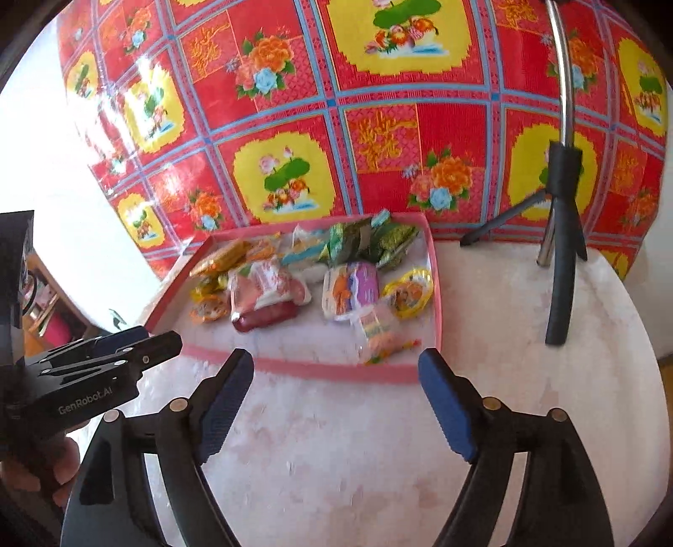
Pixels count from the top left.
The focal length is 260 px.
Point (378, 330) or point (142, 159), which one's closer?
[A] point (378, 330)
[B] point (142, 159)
[A]
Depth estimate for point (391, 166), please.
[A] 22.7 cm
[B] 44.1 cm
[A]
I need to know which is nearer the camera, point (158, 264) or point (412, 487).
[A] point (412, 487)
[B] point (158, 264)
[A]
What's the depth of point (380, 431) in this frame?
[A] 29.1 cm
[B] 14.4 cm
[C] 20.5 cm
[B]
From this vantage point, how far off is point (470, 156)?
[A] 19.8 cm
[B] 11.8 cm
[A]
